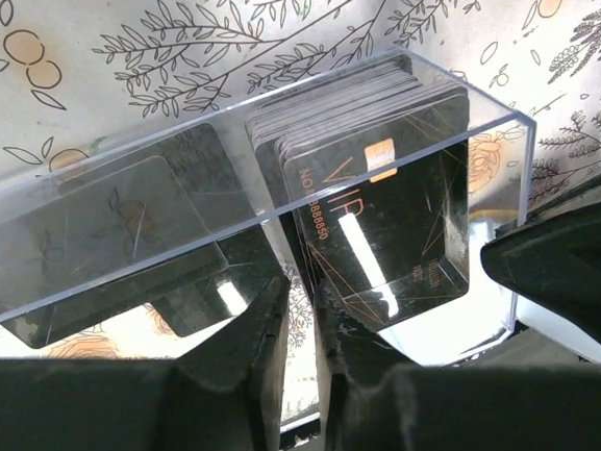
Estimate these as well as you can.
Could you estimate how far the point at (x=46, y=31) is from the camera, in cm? 12.1
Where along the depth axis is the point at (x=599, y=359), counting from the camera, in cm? 21.5
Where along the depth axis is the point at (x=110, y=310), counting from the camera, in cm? 18.2
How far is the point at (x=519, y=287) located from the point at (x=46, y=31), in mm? 151
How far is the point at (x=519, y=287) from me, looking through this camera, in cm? 13.0
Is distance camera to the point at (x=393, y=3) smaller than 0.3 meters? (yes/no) Yes
